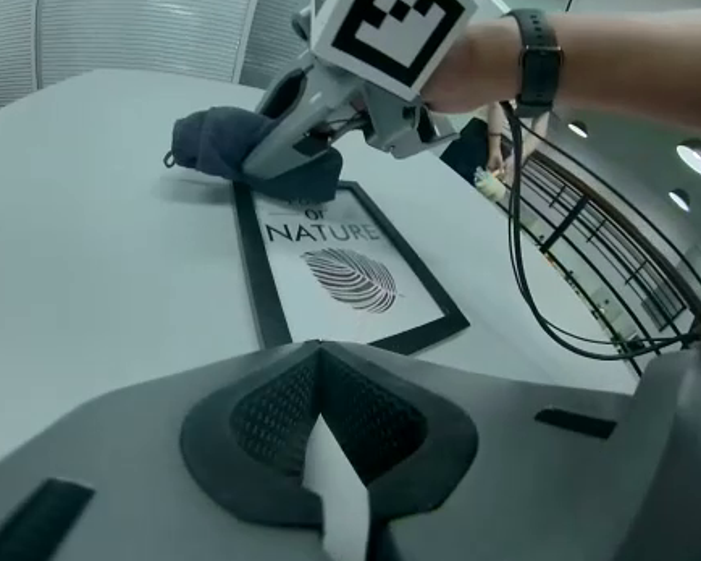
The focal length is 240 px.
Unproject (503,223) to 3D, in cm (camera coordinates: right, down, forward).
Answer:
(30.7, -10.0, 44.6)

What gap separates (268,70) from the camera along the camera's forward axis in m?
0.82

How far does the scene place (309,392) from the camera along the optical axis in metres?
0.10

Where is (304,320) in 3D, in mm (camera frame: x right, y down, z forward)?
(-26, 24, 142)

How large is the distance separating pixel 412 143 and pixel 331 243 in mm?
108

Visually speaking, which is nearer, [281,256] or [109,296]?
[109,296]

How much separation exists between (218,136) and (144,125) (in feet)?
0.69

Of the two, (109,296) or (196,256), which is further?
(196,256)

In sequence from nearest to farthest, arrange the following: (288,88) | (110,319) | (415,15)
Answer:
(415,15) → (110,319) → (288,88)

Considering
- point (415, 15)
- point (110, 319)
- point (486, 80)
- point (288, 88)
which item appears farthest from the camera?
point (288, 88)

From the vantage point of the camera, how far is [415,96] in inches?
4.56

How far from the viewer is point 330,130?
0.476 feet

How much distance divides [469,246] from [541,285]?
14.8cm

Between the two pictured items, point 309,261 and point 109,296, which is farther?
point 309,261

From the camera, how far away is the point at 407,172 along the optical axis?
42.4 cm

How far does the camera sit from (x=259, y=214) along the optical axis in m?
0.18

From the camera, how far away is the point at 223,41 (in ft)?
2.08

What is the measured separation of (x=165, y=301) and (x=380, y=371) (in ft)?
0.39

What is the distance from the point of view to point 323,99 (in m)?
0.12

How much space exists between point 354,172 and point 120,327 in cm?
32.6

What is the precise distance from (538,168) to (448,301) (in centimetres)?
256.9

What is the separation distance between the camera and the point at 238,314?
0.434ft

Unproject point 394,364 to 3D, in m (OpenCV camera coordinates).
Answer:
(0.017, 0.032, 0.092)
